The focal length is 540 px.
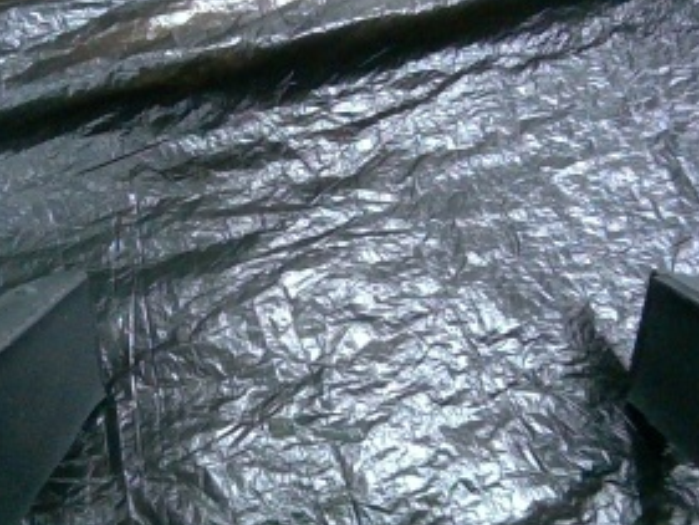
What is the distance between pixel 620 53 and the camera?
0.137 m

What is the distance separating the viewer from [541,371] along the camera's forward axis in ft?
0.307

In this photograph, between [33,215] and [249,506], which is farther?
[33,215]

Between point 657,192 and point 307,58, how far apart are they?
80mm

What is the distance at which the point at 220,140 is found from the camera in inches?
4.54

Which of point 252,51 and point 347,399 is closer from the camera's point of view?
point 347,399

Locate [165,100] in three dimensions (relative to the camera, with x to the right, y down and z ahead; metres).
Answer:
(-0.042, -0.037, 0.121)

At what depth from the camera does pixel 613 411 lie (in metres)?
0.091

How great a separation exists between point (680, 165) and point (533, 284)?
46mm

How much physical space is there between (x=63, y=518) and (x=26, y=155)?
0.076 metres

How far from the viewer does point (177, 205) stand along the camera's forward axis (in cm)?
10.6

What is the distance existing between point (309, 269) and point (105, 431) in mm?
44

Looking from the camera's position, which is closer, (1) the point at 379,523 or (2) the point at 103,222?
(1) the point at 379,523

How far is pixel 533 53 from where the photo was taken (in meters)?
0.135

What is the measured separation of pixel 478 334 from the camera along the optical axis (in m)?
0.096

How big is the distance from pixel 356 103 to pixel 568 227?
0.052 m

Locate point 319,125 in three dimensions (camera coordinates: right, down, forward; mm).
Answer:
(-7, -30, 119)

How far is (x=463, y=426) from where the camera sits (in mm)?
89

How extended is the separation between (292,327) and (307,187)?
0.101ft

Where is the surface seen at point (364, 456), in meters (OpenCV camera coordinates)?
(0.002, 0.030, 0.085)

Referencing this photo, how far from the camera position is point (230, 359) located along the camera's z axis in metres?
0.092
